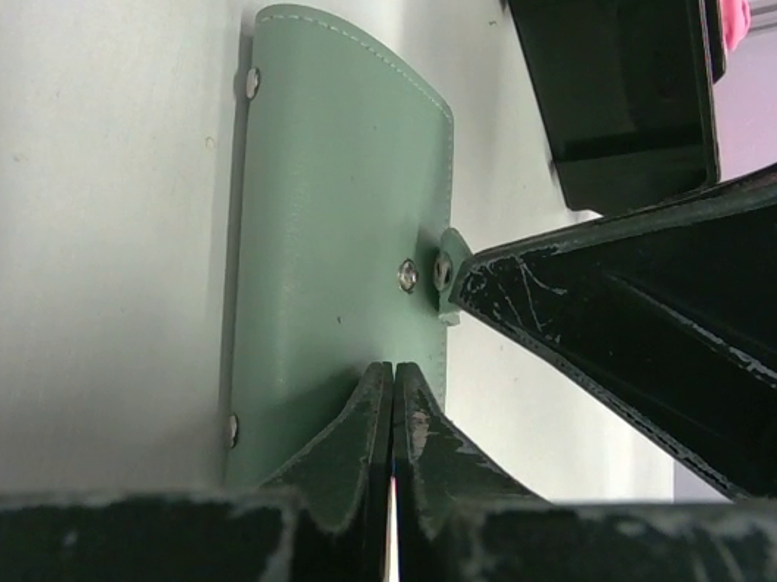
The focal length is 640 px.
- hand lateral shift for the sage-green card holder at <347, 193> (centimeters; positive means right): -1.0
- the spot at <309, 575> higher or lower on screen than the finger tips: lower
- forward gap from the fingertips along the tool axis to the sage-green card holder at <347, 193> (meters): 0.029
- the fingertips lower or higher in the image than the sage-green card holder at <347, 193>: lower
